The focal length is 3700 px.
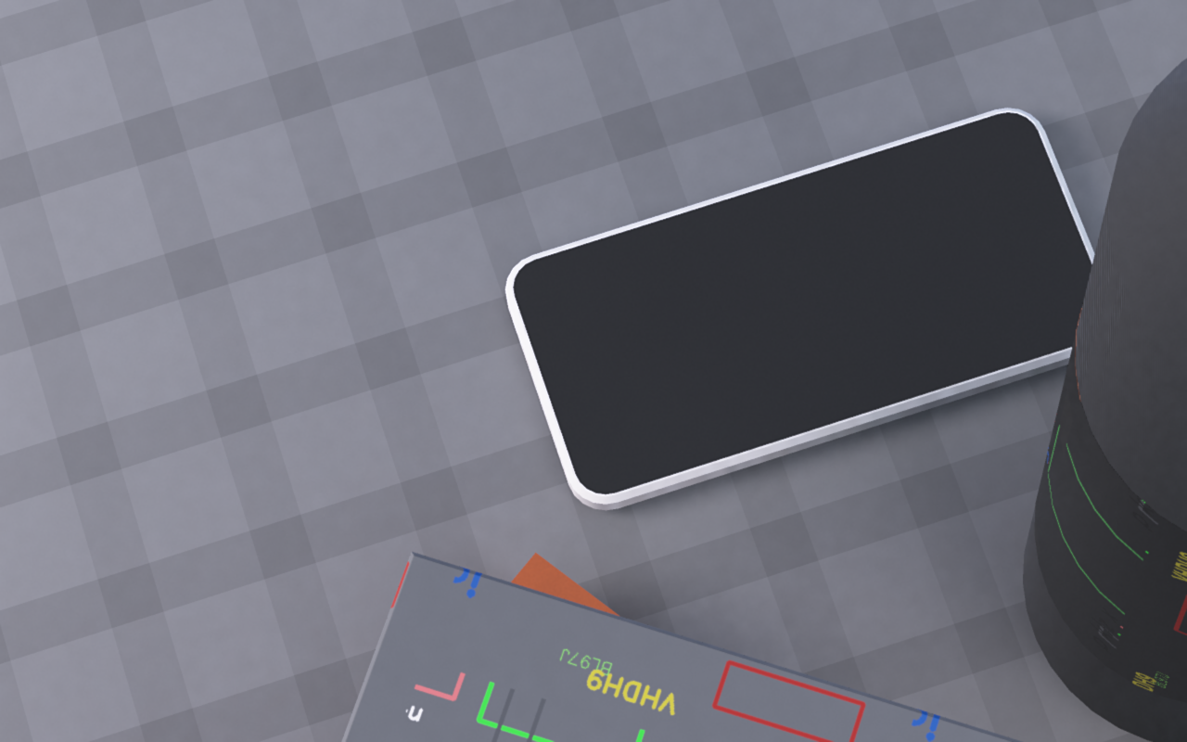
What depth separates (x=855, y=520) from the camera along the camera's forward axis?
0.936m

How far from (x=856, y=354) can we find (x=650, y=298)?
0.055 m

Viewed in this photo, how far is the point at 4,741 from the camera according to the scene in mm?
924

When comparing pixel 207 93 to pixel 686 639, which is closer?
pixel 686 639

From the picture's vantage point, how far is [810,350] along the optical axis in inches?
37.15

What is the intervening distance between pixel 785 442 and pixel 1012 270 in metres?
0.075

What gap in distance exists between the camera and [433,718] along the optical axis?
0.607 metres

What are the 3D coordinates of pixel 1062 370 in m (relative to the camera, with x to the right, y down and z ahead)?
(0.120, 0.000, 0.948)

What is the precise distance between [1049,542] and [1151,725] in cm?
6.5

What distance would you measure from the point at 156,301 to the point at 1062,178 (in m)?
0.238

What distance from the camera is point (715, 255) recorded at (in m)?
0.954

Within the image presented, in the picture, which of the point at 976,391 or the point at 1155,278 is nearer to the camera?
the point at 1155,278

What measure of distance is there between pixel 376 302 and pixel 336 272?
0.046 feet

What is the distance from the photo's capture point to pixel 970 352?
94.2cm

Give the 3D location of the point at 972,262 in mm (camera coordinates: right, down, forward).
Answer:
(97, -28, 951)

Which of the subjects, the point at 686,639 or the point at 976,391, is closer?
the point at 686,639

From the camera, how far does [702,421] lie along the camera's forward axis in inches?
36.93

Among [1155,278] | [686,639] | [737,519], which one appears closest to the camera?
[686,639]

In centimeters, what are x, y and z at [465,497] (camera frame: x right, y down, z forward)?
(-3.3, 3.2, 94.2)

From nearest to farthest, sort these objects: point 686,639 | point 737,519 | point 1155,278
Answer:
point 686,639 → point 1155,278 → point 737,519

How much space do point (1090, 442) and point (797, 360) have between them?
16.9cm

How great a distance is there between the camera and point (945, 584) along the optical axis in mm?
929

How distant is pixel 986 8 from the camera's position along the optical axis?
98.5cm
